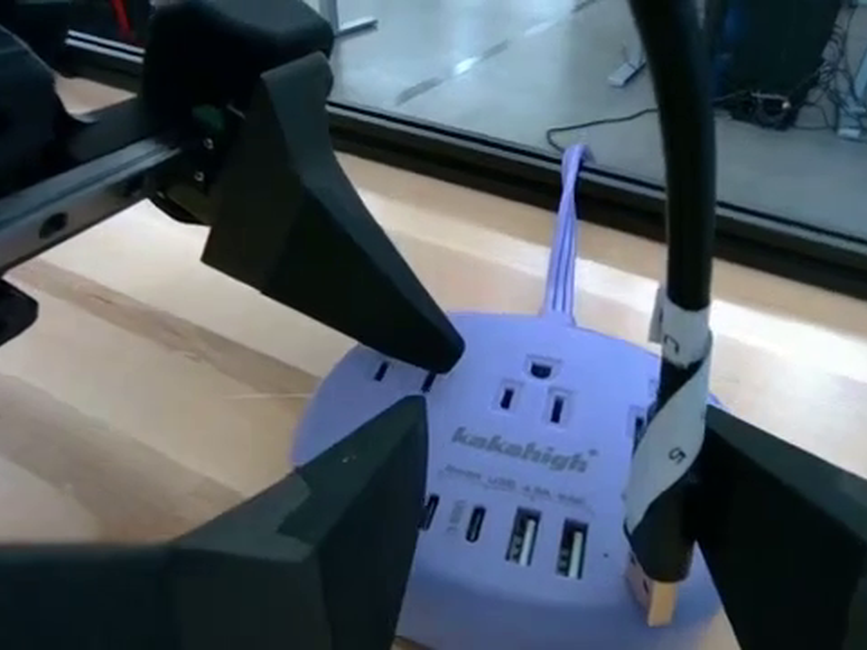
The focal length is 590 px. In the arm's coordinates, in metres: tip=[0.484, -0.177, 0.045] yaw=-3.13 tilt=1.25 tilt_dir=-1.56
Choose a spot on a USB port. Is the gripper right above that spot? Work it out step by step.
USB port: pixel (524, 533)
Going straight down, the gripper lands at: (545, 513)
Gap right in the picture ≈ -0.005 m
Gap up in the picture ≈ -0.005 m
Picture right, in the arm's axes = (cos(yaw), sin(yaw)) = (cos(-3.13), sin(-3.13)) = (-1.000, -0.012)
Picture up, in the arm's axes = (-sin(yaw), cos(yaw)) = (0.012, -1.000)
Move = gap right × picture right + gap up × picture up = -0.005 × (-1.000, -0.012) + (-0.005) × (0.012, -1.000) = (0.005, 0.005) m
Target = tip + move = (0.484, -0.177) + (0.005, 0.005) = (0.489, -0.172) m
Distance to move = √(0.005² + 0.005²) = 0.007 m
Lined up (within 0.02 m)? 0.007 < 0.02, so yes
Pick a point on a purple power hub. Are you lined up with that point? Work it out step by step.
Purple power hub: pixel (535, 407)
Going straight down, the gripper lands at: (545, 513)
Gap right in the picture ≈ -0.001 m
Gap up in the picture ≈ 0.030 m
Picture right, in the arm's axes = (cos(yaw), sin(yaw)) = (cos(-3.13), sin(-3.13)) = (-1.000, -0.012)
Picture up, in the arm's axes = (-sin(yaw), cos(yaw)) = (0.012, -1.000)
Move = gap right × picture right + gap up × picture up = -0.001 × (-1.000, -0.012) + 0.030 × (0.012, -1.000) = (0.001, -0.030) m
Target = tip + move = (0.484, -0.177) + (0.001, -0.030) = (0.485, -0.207) m
Distance to move = √(0.001² + (-0.030)²) = 0.030 m
Lined up (within 0.02 m)? 0.030 ≥ 0.02, so no
